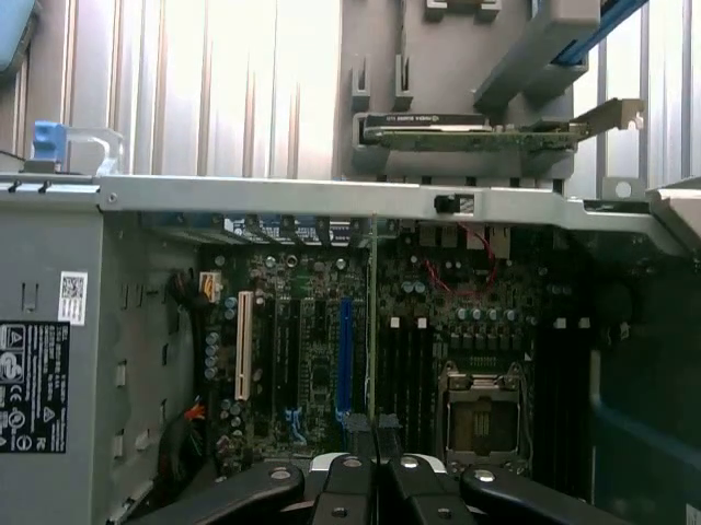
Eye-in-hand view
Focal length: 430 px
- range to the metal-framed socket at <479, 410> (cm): 35.9
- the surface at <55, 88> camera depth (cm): 37.2
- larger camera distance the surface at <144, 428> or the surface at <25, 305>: surface at <144, 428>
